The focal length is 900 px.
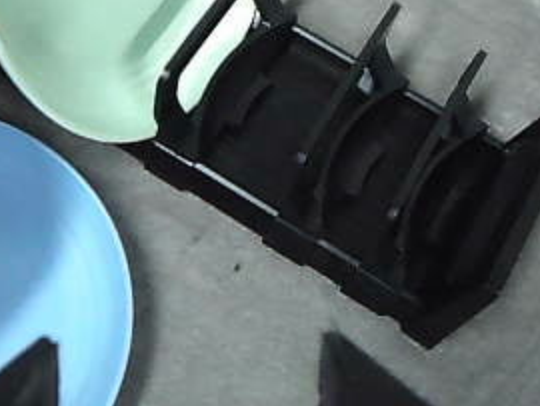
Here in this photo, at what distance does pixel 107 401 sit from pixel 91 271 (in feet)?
0.205

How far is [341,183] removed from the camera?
45.1 centimetres

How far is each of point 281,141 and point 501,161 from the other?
10.8 centimetres

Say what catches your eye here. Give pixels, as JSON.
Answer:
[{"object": "rack", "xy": [411, 193]}]

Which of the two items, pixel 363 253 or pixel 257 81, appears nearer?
pixel 363 253

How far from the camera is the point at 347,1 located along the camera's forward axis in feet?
1.718

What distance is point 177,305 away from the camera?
1.400ft

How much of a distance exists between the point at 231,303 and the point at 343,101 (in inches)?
4.32

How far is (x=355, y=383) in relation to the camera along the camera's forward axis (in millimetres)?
106

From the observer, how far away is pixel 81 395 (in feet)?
1.285

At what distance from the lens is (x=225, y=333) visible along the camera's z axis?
0.426m

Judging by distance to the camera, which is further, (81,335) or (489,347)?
(489,347)

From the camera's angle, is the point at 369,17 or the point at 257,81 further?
the point at 369,17

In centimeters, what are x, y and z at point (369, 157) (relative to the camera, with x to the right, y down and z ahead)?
(5.0, -2.4, 46.5)

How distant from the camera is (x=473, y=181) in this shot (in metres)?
0.466

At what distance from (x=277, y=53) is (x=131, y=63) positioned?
8.4 cm

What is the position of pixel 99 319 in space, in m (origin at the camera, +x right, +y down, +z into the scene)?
(-0.077, 0.053, 0.407)

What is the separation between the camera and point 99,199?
1.374 ft
